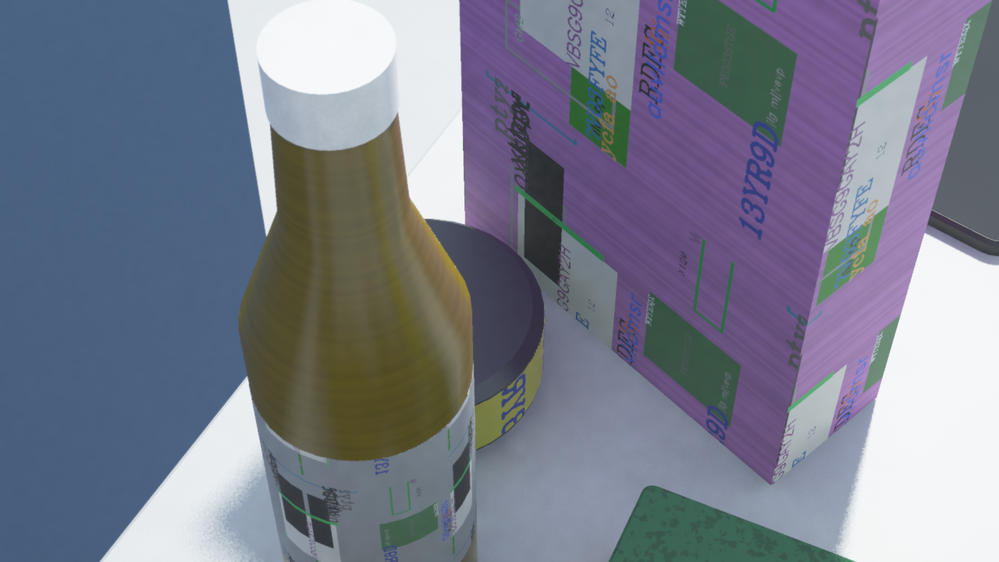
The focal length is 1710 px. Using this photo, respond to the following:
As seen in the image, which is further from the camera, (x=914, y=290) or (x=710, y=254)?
(x=914, y=290)

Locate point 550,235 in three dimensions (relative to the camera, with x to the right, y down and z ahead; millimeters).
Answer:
(18, -16, 592)

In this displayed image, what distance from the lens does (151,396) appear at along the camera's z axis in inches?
47.06

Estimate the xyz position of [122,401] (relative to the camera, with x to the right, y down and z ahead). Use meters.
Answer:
(-0.257, 0.082, 1.161)

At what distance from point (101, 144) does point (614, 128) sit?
22.27 inches

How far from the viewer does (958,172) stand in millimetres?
646

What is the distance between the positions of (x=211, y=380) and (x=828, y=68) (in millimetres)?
902

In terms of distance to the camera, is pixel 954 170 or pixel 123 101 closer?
pixel 954 170

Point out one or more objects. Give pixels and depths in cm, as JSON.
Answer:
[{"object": "bottle", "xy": [355, 312], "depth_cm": 40.5}]

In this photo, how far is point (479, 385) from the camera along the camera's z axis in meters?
0.55

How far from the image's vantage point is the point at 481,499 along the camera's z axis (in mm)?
564

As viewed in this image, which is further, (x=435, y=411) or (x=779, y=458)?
(x=779, y=458)

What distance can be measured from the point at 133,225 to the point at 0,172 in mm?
156

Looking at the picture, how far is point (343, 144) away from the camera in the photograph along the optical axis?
369 mm

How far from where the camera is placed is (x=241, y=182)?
3.921ft

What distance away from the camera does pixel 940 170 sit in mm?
499

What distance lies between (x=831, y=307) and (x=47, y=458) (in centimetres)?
71.9

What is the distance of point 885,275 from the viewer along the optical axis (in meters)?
0.52
